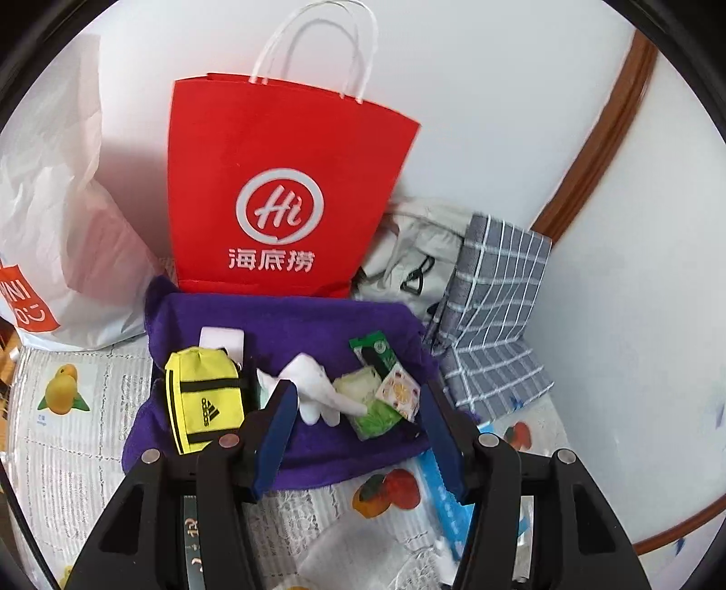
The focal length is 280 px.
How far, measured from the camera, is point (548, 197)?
1.651 feet

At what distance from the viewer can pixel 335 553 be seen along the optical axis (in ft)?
0.647

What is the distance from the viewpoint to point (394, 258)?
370mm

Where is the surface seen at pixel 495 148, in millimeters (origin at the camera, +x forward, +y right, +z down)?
(376, 236, -288)

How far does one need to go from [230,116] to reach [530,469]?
275 mm

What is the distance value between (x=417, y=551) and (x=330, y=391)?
209 millimetres

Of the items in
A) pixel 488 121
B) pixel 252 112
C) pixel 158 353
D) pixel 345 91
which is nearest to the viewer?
pixel 252 112

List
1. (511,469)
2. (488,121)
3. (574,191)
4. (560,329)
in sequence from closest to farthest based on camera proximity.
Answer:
(511,469), (488,121), (574,191), (560,329)

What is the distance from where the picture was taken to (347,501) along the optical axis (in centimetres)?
23.9

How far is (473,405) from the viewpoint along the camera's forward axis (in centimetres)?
33.9

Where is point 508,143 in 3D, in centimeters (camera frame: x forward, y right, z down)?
(37.2, 26.6, -30.4)

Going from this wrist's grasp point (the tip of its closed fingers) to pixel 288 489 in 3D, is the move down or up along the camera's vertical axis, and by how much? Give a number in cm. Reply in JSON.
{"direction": "down", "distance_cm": 12.9}

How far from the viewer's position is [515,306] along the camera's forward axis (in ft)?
1.473

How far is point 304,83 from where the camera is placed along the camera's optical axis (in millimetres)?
238

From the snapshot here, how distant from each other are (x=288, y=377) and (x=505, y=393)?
329mm

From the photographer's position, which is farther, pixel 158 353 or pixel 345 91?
pixel 345 91

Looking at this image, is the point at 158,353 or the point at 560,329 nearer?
the point at 158,353

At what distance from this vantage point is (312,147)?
209mm

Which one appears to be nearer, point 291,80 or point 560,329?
point 291,80

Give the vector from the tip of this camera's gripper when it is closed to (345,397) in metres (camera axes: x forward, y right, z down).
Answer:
(0.135, -0.012, 0.046)

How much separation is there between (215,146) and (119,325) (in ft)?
0.688

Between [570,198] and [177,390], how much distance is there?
30.51 inches

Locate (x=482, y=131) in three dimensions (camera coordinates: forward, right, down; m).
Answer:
(0.346, 0.200, -0.297)

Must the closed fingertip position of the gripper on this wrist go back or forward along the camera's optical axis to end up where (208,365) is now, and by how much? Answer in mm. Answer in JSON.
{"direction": "forward", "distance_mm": 91}

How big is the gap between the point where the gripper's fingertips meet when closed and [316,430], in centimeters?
17.5

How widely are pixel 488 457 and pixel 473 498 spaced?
0.013 m

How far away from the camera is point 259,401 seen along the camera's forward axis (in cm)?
25.1
